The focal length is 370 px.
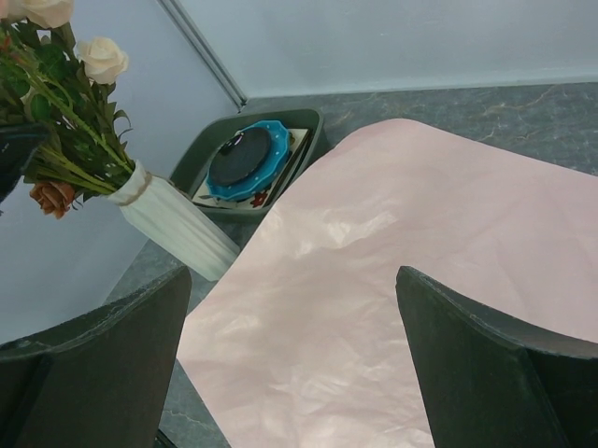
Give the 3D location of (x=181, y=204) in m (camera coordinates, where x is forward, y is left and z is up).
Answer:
(0.542, 0.172, 0.030)

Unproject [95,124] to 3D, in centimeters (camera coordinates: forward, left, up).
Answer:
(39.6, 22.0, 11.0)

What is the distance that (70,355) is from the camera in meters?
0.07

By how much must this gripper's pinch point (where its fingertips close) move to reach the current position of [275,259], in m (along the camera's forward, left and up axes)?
(0.429, 0.033, -0.035)

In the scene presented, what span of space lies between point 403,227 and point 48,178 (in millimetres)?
455

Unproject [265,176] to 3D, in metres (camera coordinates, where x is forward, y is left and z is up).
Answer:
(0.662, 0.057, 0.087)

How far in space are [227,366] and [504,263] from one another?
390 mm

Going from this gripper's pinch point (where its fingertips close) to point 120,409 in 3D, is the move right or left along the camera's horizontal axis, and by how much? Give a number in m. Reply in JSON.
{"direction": "left", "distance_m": 0.042}

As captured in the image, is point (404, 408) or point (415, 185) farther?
point (415, 185)

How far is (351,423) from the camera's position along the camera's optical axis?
0.41 metres

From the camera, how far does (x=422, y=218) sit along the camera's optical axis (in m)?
0.52

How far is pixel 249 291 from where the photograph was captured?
1.869ft

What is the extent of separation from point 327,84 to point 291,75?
0.10m

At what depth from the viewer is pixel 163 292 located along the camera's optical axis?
120mm

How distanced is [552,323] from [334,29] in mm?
603

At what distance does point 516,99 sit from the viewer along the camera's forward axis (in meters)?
0.56

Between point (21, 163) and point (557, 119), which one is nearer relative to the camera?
point (21, 163)

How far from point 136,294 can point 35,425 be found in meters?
0.05

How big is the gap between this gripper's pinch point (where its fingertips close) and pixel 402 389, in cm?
32.7

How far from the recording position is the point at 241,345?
0.53 metres

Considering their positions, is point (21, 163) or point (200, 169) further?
point (200, 169)

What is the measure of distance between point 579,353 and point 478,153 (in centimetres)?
52.9

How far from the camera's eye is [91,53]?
318 millimetres

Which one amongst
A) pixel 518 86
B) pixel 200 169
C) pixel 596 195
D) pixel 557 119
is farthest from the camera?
pixel 200 169

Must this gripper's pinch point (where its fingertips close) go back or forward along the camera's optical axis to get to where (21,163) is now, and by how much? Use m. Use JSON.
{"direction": "forward", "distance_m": 0.184}

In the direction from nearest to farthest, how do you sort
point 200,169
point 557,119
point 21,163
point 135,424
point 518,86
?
point 135,424 → point 21,163 → point 557,119 → point 518,86 → point 200,169

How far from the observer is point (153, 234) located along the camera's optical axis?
0.54m
